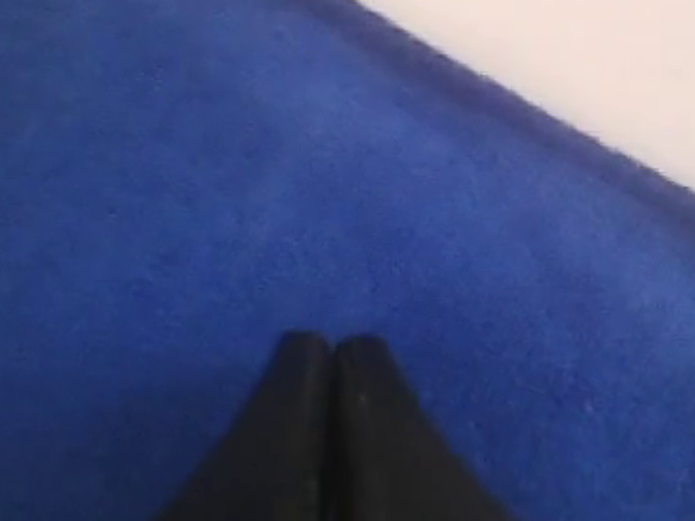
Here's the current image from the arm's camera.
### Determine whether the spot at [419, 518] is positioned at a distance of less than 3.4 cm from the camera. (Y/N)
N

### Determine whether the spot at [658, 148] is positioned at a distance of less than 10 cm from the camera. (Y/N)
N

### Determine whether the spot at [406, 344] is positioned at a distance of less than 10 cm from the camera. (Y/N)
N

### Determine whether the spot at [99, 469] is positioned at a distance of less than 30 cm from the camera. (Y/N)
Y

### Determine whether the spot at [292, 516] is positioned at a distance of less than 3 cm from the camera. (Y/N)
N

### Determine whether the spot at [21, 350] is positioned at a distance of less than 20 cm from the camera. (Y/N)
Y

